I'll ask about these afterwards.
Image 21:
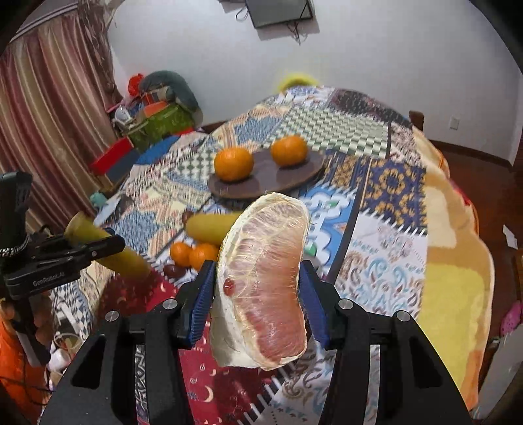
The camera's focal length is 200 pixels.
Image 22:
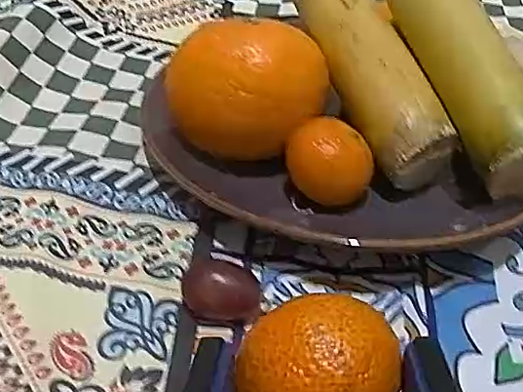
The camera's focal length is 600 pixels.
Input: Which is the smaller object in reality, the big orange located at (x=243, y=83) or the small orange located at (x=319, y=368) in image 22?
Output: The small orange
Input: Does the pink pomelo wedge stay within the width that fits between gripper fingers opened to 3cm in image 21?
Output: No
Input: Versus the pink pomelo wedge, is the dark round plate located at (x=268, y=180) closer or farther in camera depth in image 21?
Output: Farther
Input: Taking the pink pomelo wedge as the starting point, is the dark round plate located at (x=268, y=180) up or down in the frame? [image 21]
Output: Up
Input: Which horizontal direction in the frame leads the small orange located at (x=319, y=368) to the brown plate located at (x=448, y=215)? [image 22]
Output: Right
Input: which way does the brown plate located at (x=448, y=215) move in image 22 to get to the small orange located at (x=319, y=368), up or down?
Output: Down
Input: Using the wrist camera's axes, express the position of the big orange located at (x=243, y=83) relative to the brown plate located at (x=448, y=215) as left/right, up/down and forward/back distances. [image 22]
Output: 7.8cm left, 4.9cm up, 0.9cm back
